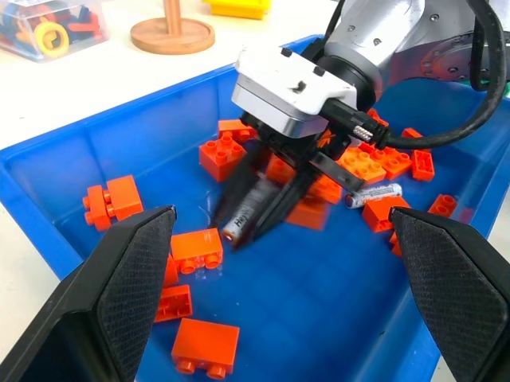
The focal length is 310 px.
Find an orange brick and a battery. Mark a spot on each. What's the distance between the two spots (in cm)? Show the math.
Orange brick: pixel (220, 155), depth ≈ 25.6 cm
Battery: pixel (355, 200), depth ≈ 23.6 cm
Gap in the image plane ≈ 11.0 cm
Depth gap = 25.6 − 23.6 = 2.0 cm
Total distance = √(gap in the image plane² + depth gap²) = √(11.0² + 2.0²) = 11.2 cm
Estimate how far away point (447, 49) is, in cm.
18.4
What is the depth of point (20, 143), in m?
0.186
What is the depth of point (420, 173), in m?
0.266
